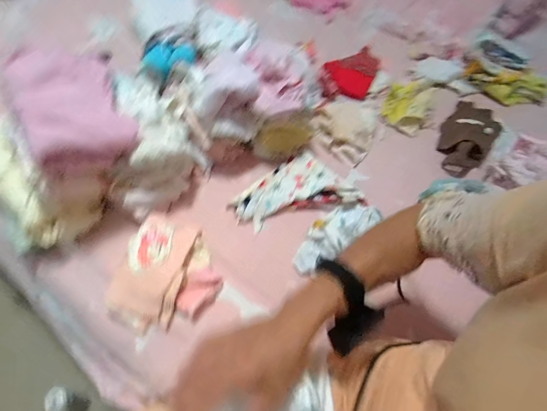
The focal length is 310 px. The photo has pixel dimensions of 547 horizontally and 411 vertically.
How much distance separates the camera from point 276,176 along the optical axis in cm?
64.9

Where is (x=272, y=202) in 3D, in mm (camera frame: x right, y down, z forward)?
(-1, -5, 614)

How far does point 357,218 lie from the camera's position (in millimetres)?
567

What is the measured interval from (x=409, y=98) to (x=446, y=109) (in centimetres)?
11.6

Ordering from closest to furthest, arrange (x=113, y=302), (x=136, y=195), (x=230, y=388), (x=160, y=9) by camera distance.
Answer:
(x=230, y=388) < (x=113, y=302) < (x=136, y=195) < (x=160, y=9)

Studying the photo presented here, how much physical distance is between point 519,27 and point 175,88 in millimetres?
1366

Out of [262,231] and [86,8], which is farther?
[86,8]

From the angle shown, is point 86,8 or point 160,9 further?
point 86,8

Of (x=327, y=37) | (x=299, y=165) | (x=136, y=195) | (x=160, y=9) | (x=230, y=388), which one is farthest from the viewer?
(x=327, y=37)

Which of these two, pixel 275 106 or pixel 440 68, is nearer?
pixel 275 106

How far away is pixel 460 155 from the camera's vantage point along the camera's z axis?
0.705 meters

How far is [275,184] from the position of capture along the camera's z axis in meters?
0.635

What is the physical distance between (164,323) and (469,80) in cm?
100.6

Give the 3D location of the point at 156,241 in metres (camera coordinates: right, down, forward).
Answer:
(-0.200, 0.061, 0.536)

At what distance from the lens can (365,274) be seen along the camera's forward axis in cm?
38.3

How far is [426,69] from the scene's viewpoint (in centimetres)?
93.6

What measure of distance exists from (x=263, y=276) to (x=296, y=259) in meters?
0.066

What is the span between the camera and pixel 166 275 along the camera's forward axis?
20.66 inches

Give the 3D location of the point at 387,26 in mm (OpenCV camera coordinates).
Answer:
(406, -635, 1114)

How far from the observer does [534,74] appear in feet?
2.993

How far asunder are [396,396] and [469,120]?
685 millimetres

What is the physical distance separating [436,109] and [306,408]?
784mm

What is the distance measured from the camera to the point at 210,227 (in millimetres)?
591
